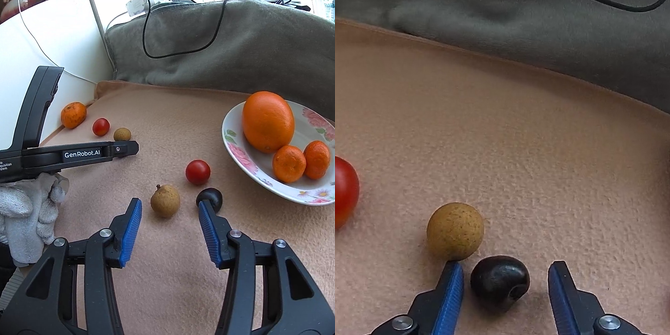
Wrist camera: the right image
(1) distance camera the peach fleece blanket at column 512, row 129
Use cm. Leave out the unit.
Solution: 18.6
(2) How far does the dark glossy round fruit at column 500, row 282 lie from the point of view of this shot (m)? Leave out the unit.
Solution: 0.108
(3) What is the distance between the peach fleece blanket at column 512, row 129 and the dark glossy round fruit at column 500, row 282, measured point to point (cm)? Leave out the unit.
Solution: 11.0
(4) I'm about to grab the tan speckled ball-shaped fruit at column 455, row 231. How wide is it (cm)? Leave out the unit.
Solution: 2.5
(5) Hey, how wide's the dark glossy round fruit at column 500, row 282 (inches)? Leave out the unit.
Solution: 0.9
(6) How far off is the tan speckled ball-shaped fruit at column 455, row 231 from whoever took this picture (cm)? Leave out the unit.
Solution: 11.4
